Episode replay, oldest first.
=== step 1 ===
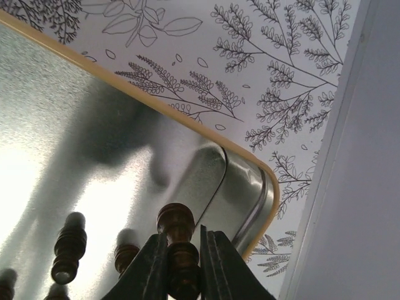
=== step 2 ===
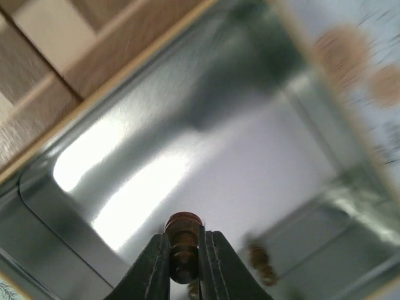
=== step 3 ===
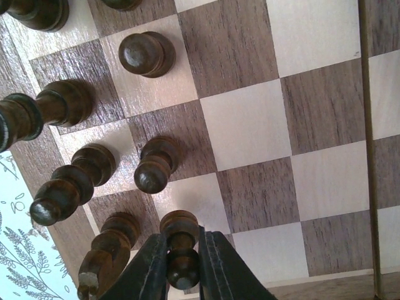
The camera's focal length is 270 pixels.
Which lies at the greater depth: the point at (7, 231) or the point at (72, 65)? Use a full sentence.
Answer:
Between the point at (72, 65) and the point at (7, 231), the one that lies farther from the camera is the point at (7, 231).
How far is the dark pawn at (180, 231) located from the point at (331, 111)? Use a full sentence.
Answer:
The distance of the dark pawn at (180, 231) from the point at (331, 111) is about 7.2 centimeters.
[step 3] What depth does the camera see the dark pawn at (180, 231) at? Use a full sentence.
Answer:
The dark pawn at (180, 231) sits 10.0 centimeters from the camera.
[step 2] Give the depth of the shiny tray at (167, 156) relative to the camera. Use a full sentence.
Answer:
In camera coordinates, the shiny tray at (167, 156) has a depth of 17.7 centimeters.
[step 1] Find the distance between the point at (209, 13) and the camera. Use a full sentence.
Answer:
The range from the camera to the point at (209, 13) is 13.9 centimeters.
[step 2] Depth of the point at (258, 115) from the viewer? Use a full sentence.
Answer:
From where the picture was taken, the point at (258, 115) is about 17.9 centimeters away.
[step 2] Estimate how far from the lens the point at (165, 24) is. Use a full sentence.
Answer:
Relative to the camera, the point at (165, 24) sits at a depth of 13.8 centimeters.
